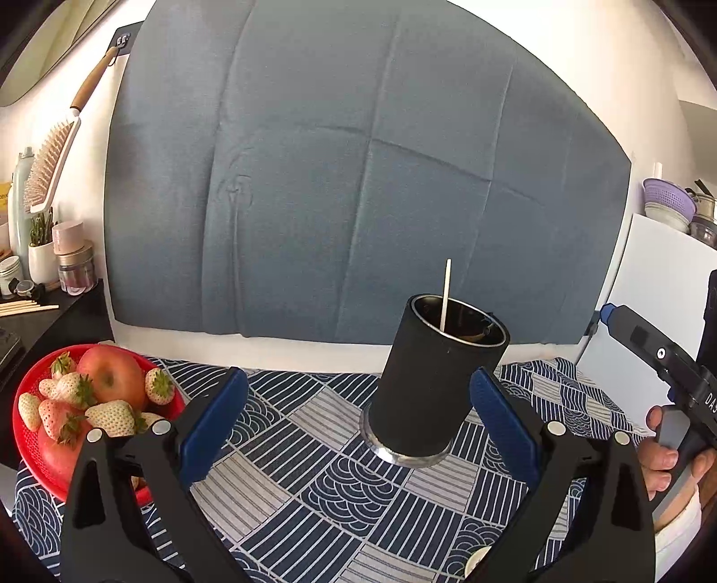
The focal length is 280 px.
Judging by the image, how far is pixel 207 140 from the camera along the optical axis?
10.62 inches

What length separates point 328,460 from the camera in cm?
24.1

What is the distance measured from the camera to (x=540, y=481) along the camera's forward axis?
4.5 cm

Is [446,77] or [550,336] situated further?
[550,336]

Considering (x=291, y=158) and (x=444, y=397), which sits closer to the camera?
(x=444, y=397)

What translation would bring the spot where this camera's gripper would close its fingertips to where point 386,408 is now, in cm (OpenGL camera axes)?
(2.9, -8.3, -12.9)

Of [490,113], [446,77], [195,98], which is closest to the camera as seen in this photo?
[195,98]

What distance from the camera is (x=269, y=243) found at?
344 millimetres

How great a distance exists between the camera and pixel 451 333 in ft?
0.980

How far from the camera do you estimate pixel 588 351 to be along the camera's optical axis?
673 mm

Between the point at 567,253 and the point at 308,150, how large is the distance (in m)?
0.572

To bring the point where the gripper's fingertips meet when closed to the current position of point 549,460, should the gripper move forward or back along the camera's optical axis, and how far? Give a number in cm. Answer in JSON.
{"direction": "back", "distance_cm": 8.0}

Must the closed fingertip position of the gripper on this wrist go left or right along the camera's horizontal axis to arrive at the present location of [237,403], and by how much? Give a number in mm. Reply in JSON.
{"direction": "left", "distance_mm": 46}

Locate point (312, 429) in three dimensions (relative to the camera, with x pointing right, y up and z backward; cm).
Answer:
(-5.0, -15.3, -27.7)

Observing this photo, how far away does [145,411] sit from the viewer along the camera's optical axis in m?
0.163

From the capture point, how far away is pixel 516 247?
44.0 centimetres

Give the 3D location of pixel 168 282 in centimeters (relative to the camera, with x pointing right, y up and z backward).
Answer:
(-27.2, 1.3, -32.9)

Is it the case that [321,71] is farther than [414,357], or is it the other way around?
[321,71]

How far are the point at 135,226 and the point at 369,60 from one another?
1.284 feet

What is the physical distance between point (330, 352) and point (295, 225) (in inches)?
7.78

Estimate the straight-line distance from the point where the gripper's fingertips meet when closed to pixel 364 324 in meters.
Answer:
0.304

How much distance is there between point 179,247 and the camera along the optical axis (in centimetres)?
31.5

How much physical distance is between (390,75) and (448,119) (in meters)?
0.105

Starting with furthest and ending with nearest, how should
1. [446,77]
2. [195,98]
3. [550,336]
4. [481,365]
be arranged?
[550,336], [446,77], [195,98], [481,365]

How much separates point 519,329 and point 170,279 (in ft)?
2.204

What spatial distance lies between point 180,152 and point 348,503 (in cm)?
43.7

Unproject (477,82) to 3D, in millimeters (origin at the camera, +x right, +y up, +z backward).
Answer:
(185, 322, -304)
